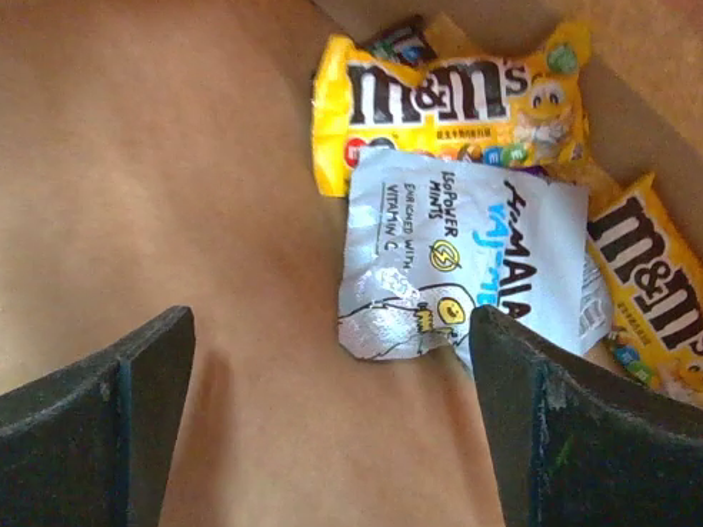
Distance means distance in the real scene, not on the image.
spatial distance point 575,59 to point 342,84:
10.1 cm
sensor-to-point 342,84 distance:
22.8 cm
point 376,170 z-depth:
22.8 cm
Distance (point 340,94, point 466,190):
6.5 cm
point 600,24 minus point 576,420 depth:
14.5 cm
